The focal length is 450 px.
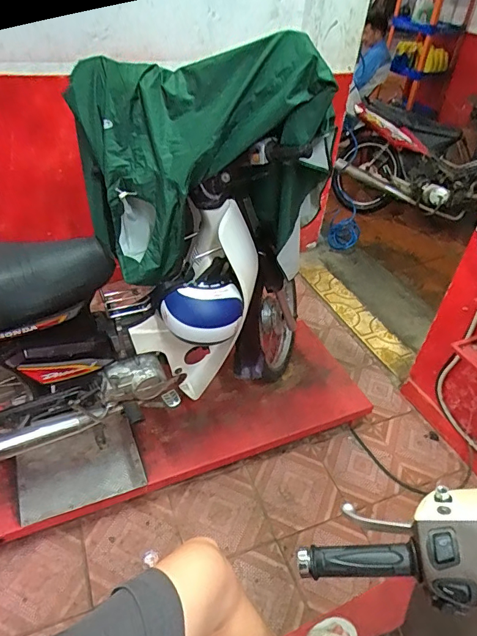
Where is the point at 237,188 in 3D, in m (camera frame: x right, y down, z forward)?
(-0.003, -0.364, 1.274)

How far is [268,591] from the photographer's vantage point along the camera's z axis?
1.423 meters

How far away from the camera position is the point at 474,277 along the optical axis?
1634 millimetres

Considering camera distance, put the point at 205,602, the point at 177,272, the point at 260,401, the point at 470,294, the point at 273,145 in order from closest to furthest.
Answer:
the point at 205,602
the point at 273,145
the point at 177,272
the point at 470,294
the point at 260,401

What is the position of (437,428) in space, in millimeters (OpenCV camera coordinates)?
(862, 478, 1963)

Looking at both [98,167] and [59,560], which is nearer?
[98,167]

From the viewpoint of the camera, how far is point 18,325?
1.289 m

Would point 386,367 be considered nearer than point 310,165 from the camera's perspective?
No

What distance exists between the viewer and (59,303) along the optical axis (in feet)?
4.317

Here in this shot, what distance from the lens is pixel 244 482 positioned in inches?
67.13

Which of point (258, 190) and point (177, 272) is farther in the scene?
point (177, 272)

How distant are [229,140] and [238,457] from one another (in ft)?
3.699

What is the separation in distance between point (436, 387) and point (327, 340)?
614 mm

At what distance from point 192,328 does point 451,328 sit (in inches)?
40.39

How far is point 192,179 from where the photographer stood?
48.19 inches

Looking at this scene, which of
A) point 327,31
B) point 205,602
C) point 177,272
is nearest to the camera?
point 205,602

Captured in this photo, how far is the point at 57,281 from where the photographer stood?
1.273 m

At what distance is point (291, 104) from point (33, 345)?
97.5cm

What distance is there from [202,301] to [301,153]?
501 mm

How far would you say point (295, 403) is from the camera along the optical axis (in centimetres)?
187.1

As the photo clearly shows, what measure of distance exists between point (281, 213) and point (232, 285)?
0.259 metres

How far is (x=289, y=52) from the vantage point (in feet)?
3.318

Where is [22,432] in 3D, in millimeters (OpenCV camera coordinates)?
(-679, 359, 1429)
